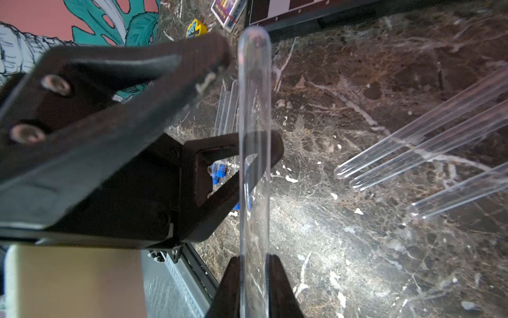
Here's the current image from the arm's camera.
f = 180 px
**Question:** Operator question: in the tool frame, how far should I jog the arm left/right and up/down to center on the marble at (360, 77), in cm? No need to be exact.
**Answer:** 12 right / 8 up

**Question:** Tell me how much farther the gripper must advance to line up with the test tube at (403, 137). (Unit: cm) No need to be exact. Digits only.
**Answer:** 10

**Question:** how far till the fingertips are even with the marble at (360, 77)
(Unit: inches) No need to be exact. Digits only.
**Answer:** 6

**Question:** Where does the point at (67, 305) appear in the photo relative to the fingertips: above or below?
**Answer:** below

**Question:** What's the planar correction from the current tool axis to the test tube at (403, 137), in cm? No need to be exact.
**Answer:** 14 right / 3 up

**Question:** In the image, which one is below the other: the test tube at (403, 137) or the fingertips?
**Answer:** the fingertips

